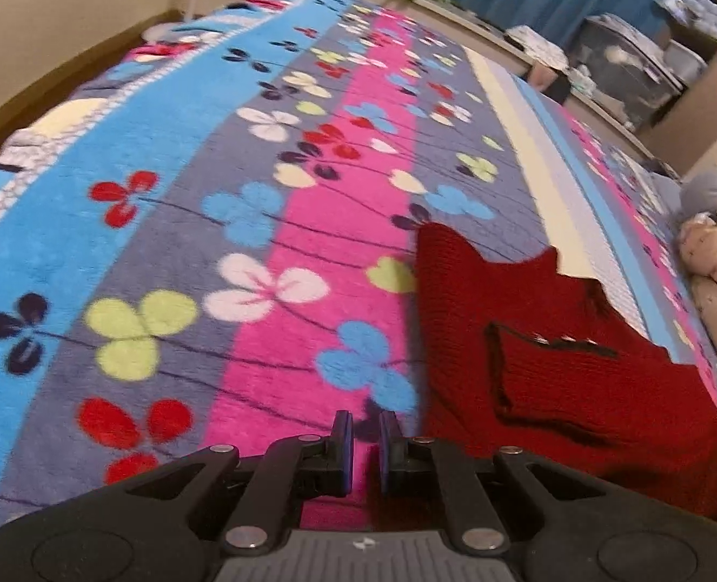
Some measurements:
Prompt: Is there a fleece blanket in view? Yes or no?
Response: Yes.

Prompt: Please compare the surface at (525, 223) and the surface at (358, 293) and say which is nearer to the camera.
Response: surface at (358, 293)

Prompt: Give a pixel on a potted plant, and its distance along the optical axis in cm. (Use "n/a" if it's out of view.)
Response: n/a

